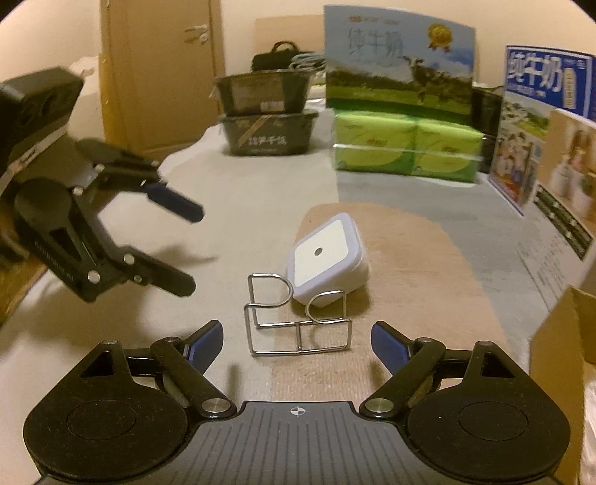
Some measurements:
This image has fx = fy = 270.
In this photo, does the spot at (378, 361) lie less than 300 mm from the point the shot was taken from?
yes
In this photo, does the spot at (240, 291) lie less than 180 mm from the point the shot was taken from?
no
In this photo, does the spot at (190, 150) lie less than 400 mm from the point the shot was taken from?
no
In this photo, does the spot at (408, 89) lie less than 640 mm from the point the shot was taken from?
yes
In this photo, does the spot at (233, 397) lie less than 400 mm from the point the shot was taken from?
yes
In this photo, does the spot at (154, 54) lie less than 640 mm from the point the shot was taken from?
no
